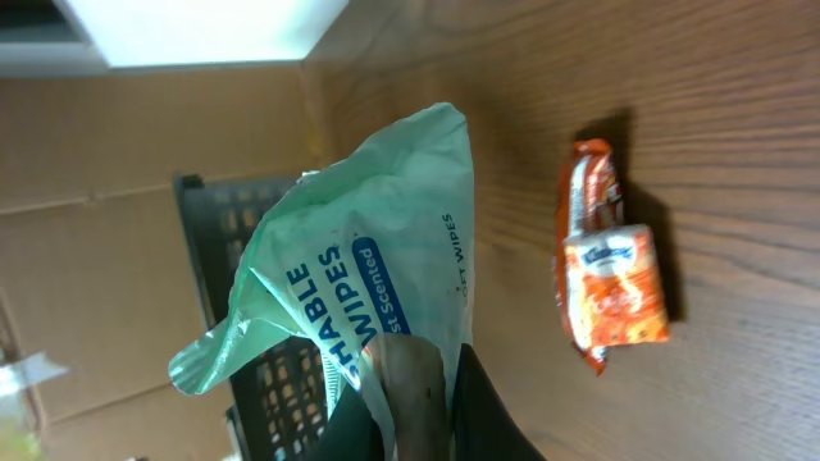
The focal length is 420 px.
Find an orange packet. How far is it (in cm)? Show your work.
Location: (613, 279)
Opposite edges: (608, 229), (620, 344)
Size in pixels = √((620 − 608)² + (344 − 229)²) = 116 px
Real size ≈ 7.4 cm
Distance = focal length × real size ÷ size in pixels = 420 × 7.4 ÷ 116 = 26.8 cm
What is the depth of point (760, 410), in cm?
23.7
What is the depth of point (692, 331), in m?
0.26
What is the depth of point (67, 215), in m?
0.70
